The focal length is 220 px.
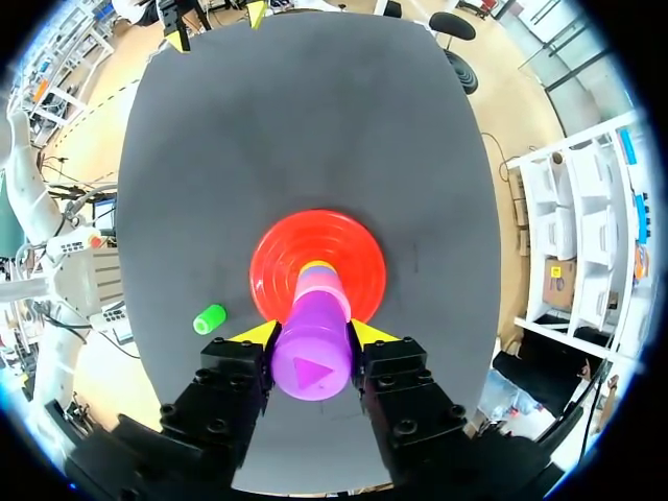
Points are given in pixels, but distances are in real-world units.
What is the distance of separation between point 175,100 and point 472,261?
57.6 cm

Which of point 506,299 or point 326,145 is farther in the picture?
point 506,299

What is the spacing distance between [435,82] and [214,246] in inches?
18.19

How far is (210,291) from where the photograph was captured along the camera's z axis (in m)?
0.277

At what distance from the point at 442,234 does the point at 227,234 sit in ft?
0.983

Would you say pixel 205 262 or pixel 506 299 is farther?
pixel 506 299

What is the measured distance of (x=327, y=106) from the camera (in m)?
0.279

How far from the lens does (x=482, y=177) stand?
11.18 inches

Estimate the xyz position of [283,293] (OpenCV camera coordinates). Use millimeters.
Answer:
(-45, 59, 256)

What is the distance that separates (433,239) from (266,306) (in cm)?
24.1

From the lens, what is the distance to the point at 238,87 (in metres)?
0.275

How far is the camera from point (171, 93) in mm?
271

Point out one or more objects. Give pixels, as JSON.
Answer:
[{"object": "purple cylinder", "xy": [310, 350]}]

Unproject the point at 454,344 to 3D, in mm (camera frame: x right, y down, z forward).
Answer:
(217, 165, 286)

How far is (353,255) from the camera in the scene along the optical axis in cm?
26.1

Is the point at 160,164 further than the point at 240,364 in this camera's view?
Yes

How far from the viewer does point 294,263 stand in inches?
10.14

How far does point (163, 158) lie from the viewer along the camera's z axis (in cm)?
27.3
